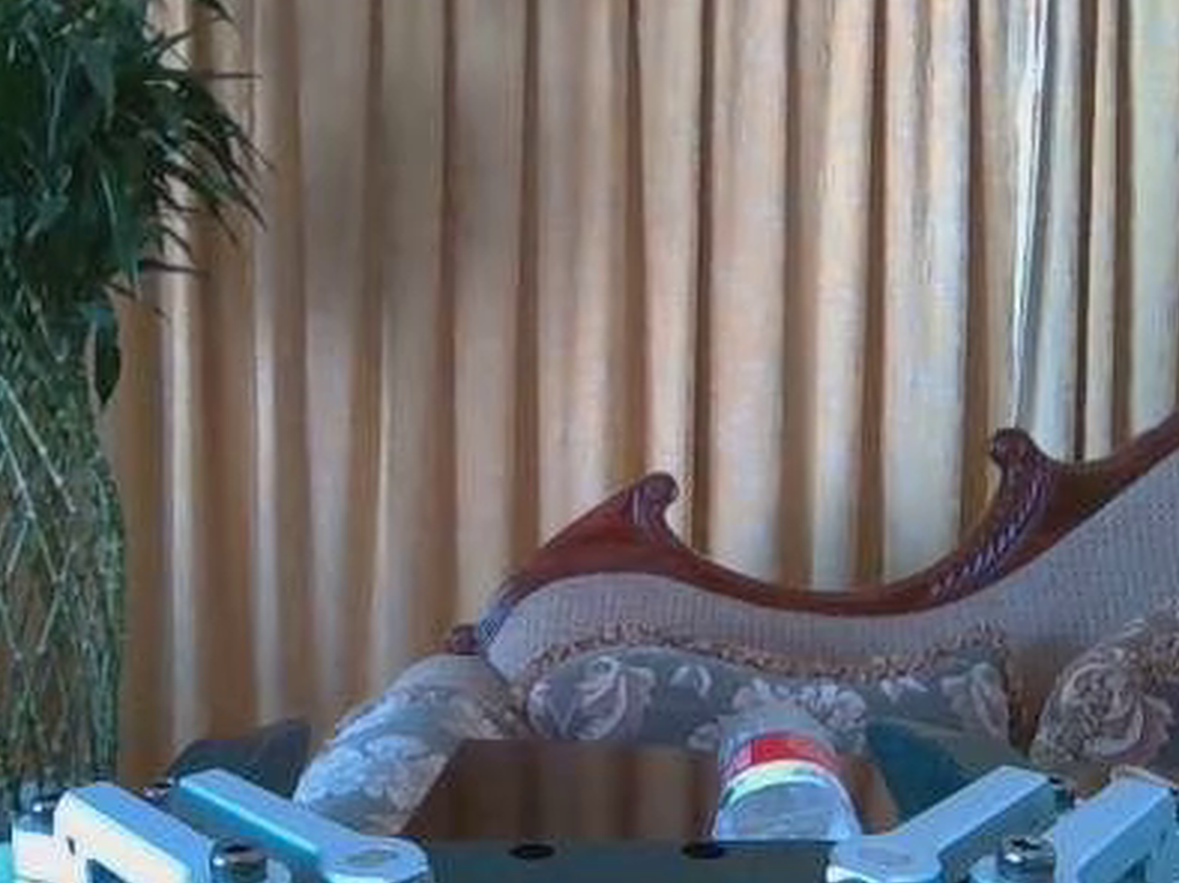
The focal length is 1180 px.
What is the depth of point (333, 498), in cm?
256.0
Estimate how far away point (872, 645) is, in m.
1.780
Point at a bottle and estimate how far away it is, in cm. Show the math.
Position in the image: (782, 794)
Edge pixels: (722, 772), (839, 772)
Apparent size = 839 - 722 = 117 px
Real size ≈ 5.5 cm
Depth = focal length * real size / apparent size = 1180 * 5.5 / 117 = 55.5 cm
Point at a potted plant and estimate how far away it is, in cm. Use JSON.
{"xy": [31, 145], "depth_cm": 178.2}
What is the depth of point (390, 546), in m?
2.574
